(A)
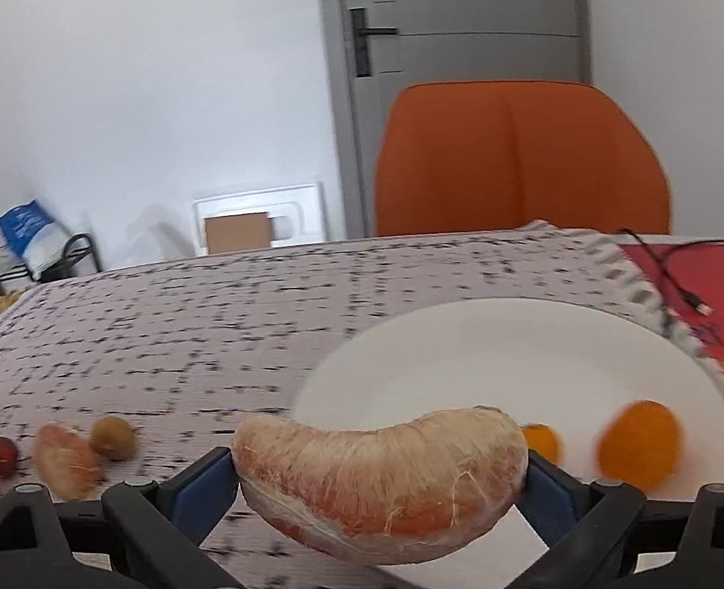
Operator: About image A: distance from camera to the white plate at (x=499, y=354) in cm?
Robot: 28.5
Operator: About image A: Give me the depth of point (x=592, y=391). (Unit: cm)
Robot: 25.1
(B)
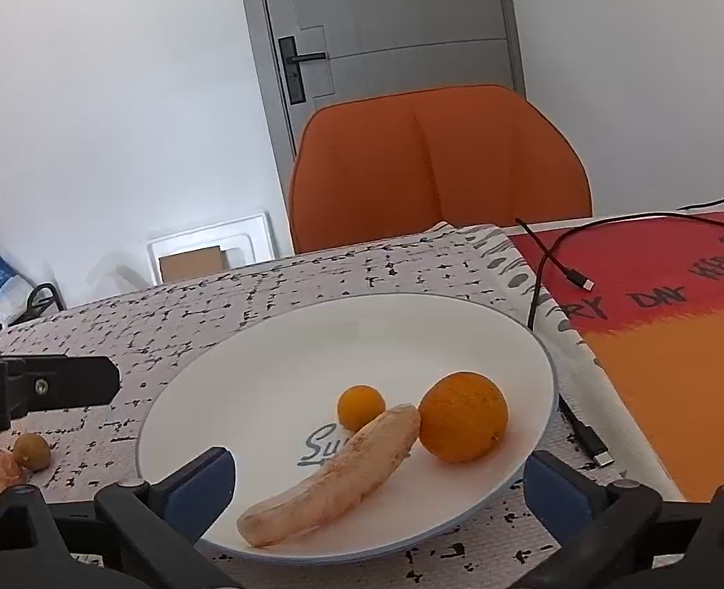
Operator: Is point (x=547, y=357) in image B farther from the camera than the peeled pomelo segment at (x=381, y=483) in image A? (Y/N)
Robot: Y
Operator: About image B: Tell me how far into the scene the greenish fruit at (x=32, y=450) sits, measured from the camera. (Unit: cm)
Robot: 26.9
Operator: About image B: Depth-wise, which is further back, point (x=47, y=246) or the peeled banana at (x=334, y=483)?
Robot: point (x=47, y=246)
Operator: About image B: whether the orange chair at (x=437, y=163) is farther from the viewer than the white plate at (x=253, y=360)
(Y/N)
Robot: Y
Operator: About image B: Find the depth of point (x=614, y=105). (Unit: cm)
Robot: 105.7
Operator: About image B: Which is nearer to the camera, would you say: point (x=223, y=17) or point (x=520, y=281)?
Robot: point (x=520, y=281)
